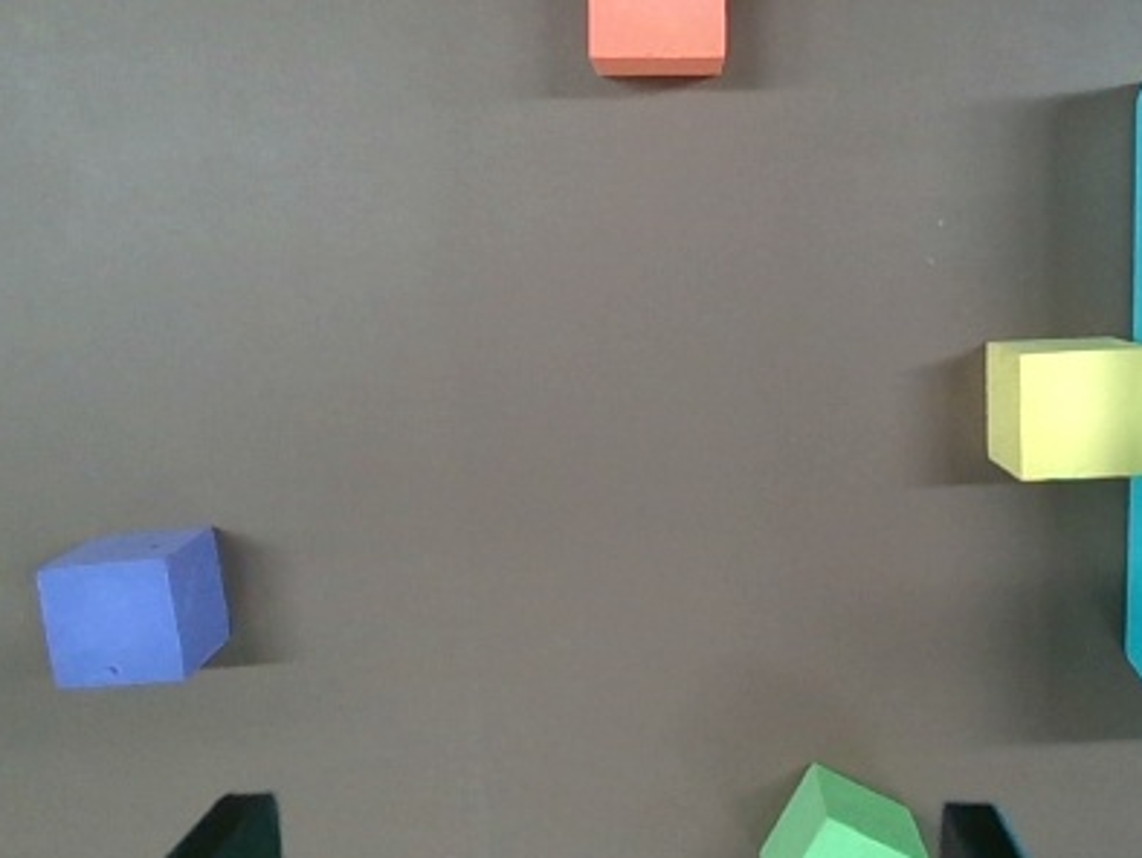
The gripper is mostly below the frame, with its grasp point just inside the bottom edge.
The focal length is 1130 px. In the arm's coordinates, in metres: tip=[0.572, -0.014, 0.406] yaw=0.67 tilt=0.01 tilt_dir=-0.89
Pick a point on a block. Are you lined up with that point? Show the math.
Block: pixel (844, 856)
Where the gripper would land: (665, 435)
Gap right in the image ≈ 0.085 m
Gap up in the image ≈ -0.202 m
Image right, in the arm's axes = (cos(yaw), sin(yaw)) = (cos(0.67), sin(0.67)) = (0.784, 0.621)
Image up, in the arm's axes = (-sin(yaw), cos(yaw)) = (-0.621, 0.784)
Move = gap right · image right + gap up · image up = 0.085 · (0.784, 0.621) + (-0.202) · (-0.621, 0.784) = (0.192, -0.106) m
New position = tip + move = (0.572, -0.014) + (0.192, -0.106) = (0.764, -0.120) m
Distance to move = √(0.192² + (-0.106)²) = 0.219 m
Lined up (within 0.02 m)? 0.219 ≥ 0.02, so no
